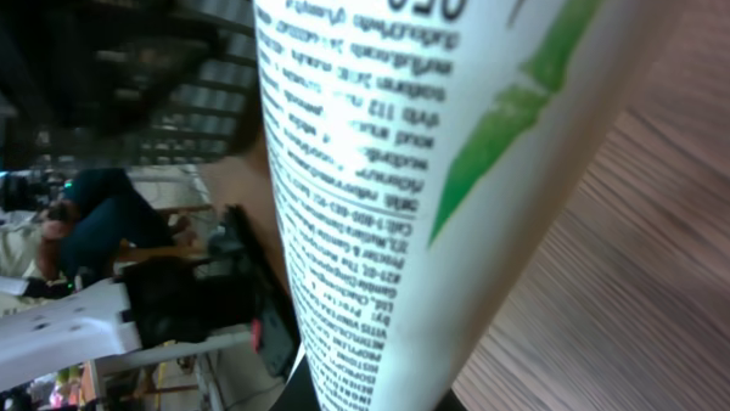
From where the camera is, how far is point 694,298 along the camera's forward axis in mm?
212

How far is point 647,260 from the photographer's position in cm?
22.7

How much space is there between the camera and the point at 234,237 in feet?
1.77

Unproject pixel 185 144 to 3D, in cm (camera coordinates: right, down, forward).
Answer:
(-22.9, -7.9, 50.4)

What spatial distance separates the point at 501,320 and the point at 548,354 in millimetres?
38

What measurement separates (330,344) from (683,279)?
239 millimetres

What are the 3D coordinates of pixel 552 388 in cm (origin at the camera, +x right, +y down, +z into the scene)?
(12.6, 12.3, 26.4)

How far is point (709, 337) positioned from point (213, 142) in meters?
0.52

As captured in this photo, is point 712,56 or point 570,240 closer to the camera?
point 712,56

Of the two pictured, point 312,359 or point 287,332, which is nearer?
point 312,359

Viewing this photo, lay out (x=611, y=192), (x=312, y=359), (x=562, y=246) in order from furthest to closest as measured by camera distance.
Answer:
(x=562, y=246), (x=611, y=192), (x=312, y=359)

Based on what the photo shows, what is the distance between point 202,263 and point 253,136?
193mm

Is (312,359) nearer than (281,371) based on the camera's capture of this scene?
Yes

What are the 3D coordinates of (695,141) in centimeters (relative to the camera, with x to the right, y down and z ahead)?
(18.1, -3.5, 21.2)

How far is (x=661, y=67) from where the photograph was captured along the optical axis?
223 millimetres

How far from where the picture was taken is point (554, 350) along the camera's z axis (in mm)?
263

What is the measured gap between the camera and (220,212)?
639mm

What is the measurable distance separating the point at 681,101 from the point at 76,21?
1.054 ft

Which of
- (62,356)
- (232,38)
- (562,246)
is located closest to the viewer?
(562,246)

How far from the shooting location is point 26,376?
35.6cm

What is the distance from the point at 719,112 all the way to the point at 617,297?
0.12 m

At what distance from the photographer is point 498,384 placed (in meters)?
0.29

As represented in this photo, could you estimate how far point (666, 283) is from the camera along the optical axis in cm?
22.0
